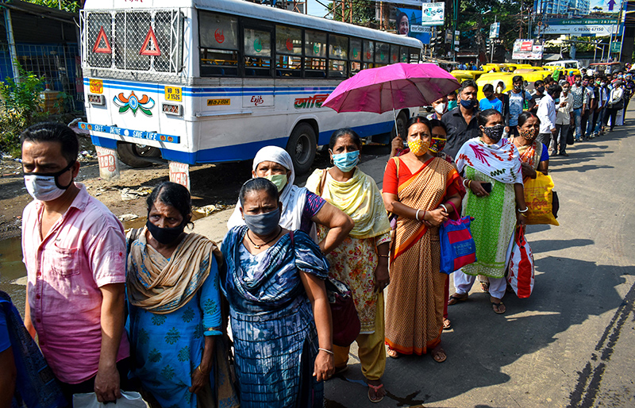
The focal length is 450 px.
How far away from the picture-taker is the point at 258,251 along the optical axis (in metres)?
2.05

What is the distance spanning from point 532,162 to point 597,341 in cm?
166

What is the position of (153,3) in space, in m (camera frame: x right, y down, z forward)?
(-2.26, -2.76, 6.17)

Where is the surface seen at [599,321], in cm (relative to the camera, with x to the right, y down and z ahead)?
(243, 101, 385)

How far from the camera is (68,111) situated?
1109cm

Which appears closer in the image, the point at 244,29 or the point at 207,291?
the point at 207,291

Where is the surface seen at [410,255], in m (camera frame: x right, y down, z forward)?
(0.64, 0.36, 3.10)

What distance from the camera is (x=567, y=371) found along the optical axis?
3184mm

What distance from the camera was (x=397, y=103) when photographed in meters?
4.05

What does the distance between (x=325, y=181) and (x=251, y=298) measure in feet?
3.41

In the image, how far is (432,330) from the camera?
3.20 metres

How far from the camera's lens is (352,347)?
3441mm

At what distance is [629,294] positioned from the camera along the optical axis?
4336 millimetres

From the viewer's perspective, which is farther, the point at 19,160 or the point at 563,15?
the point at 563,15

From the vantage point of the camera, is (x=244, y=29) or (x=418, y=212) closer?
(x=418, y=212)

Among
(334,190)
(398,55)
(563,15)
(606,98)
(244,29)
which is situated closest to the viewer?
(334,190)

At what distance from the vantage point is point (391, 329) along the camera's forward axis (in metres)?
3.21

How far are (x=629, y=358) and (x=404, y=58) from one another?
9.55 metres

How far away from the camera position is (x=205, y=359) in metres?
2.04

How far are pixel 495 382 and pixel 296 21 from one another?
6.47 m

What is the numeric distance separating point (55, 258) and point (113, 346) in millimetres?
430

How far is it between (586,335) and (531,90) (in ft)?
40.2

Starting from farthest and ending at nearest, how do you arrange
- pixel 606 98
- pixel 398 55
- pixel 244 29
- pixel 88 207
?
1. pixel 606 98
2. pixel 398 55
3. pixel 244 29
4. pixel 88 207
